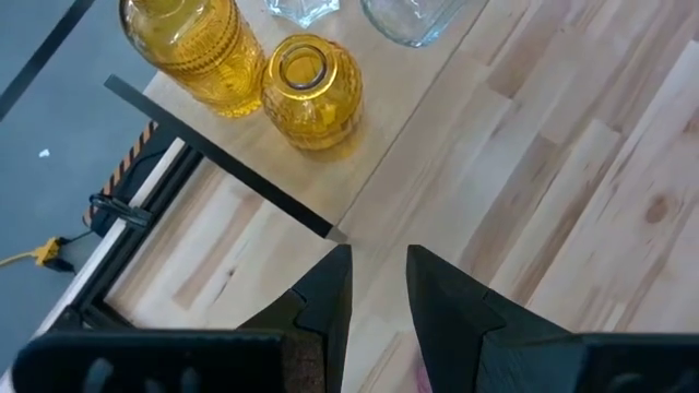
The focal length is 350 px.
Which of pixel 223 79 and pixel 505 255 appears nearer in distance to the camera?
pixel 223 79

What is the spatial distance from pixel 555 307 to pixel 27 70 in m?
1.960

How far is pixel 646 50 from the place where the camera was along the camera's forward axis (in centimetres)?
41.4

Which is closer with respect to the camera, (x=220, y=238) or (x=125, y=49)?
(x=220, y=238)

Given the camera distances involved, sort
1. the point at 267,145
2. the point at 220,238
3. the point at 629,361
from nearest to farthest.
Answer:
the point at 629,361, the point at 267,145, the point at 220,238

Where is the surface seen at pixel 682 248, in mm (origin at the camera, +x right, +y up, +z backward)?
(361, -53, -382)

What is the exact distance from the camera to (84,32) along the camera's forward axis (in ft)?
4.663

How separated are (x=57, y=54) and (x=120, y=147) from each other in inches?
19.88

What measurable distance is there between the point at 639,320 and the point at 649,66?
292mm

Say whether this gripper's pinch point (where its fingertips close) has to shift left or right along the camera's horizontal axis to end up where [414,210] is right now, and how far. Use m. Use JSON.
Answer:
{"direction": "right", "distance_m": 0.062}

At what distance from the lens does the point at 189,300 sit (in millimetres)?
413

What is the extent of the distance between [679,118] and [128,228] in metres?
0.651

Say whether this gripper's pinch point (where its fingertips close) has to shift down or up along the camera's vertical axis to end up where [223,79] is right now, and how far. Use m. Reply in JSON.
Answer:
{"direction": "up", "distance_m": 0.097}

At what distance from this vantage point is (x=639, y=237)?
38.7cm

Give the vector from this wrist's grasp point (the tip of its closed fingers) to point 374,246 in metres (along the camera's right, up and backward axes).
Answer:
(0.015, -0.034, -0.297)

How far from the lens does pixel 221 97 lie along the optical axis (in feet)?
0.805

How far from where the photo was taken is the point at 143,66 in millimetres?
1380

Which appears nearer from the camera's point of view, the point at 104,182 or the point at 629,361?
the point at 629,361

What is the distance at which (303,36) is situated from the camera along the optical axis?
0.189 metres

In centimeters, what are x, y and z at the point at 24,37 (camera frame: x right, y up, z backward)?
(-134.2, 66.5, -143.9)

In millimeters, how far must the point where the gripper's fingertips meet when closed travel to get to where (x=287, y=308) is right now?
48

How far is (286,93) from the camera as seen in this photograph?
183 millimetres

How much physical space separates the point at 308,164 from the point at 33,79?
1755 mm

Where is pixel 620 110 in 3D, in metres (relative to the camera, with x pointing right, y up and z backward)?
(0.313, 0.103, -0.407)

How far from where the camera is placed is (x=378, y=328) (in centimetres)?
39.4

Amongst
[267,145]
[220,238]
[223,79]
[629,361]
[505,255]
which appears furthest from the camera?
[220,238]

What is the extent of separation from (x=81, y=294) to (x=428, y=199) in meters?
0.416
